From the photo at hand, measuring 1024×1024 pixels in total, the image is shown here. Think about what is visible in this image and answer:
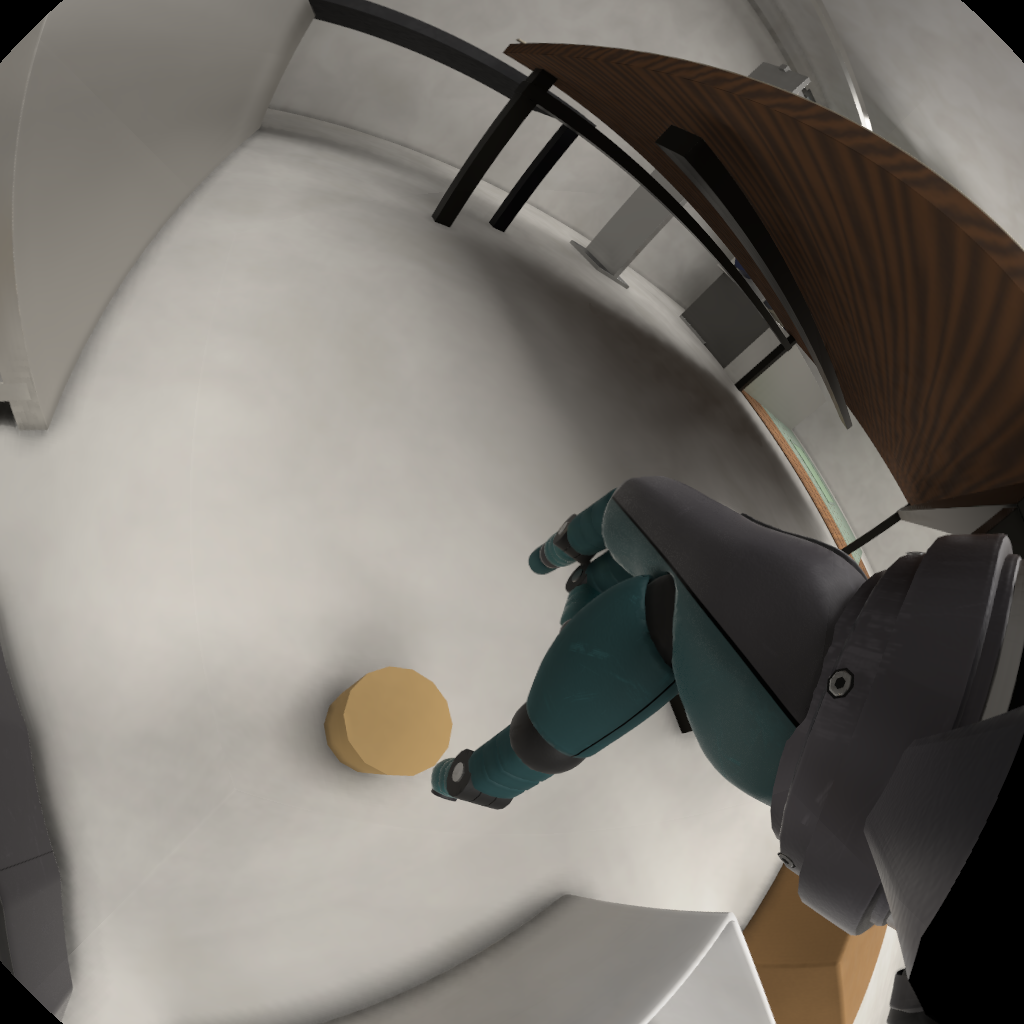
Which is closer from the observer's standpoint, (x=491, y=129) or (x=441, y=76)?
(x=491, y=129)

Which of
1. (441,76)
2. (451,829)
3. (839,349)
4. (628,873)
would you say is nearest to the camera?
(451,829)

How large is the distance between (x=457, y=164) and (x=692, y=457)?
3047mm

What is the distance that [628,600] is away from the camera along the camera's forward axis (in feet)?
0.265

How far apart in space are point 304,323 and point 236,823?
711 millimetres

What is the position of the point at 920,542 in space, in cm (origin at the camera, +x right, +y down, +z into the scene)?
(577.0, 43.1, 373.5)

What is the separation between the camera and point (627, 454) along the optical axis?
3.230 ft

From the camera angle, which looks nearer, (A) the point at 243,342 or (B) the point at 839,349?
(A) the point at 243,342

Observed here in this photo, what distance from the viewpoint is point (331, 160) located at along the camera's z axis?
3.963 ft

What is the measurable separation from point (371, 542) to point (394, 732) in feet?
0.808

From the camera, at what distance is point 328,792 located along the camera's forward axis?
288 millimetres

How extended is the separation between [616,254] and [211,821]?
3.254m

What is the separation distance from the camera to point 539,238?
2.073 metres

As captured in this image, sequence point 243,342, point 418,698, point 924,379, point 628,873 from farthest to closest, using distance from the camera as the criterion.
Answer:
point 924,379, point 243,342, point 628,873, point 418,698

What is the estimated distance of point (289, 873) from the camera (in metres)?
0.220

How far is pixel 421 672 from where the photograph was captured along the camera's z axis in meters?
0.413

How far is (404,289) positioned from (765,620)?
995 mm

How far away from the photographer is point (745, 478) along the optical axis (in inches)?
63.10

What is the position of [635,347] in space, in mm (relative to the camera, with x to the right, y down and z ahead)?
(551, -734, 1677)

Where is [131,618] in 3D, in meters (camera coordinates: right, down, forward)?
(-0.356, 0.100, 0.258)

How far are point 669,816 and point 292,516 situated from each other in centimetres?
66.4

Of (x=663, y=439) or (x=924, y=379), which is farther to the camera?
(x=663, y=439)

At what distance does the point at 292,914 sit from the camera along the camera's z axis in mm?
195
